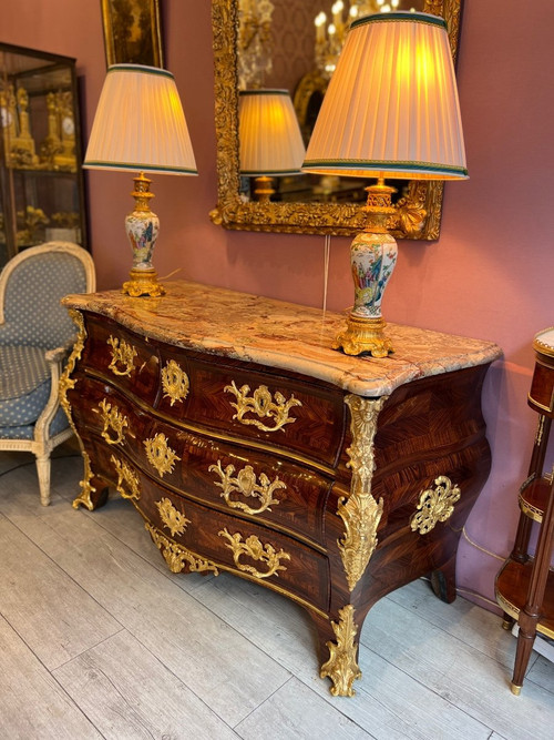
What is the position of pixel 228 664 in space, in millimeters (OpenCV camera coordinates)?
(-145, 885, 1632)

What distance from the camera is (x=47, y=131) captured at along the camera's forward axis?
9.81 ft

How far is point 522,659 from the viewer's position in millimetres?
1521

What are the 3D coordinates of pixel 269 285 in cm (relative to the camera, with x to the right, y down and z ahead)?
(-3, -34, 222)

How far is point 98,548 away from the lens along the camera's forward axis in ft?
7.02

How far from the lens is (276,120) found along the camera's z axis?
2.04 metres

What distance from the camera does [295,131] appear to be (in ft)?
6.51

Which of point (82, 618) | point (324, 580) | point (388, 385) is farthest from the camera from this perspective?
point (82, 618)

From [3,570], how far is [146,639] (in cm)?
67

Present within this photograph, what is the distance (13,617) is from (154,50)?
2.34m

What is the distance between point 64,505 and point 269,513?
1300mm

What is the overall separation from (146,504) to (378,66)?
156 cm

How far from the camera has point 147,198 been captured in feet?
6.72

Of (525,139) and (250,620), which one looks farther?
(250,620)

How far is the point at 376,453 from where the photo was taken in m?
1.37

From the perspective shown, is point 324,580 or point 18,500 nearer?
point 324,580

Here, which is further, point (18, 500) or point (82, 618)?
point (18, 500)

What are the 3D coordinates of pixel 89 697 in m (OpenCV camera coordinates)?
(-0.53, 0.91, 1.52)

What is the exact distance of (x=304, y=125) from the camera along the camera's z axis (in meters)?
1.95

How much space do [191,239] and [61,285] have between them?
0.79 meters

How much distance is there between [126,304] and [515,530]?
153 centimetres

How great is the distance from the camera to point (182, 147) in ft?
6.34

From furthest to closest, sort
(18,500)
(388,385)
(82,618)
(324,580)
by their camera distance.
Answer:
1. (18,500)
2. (82,618)
3. (324,580)
4. (388,385)
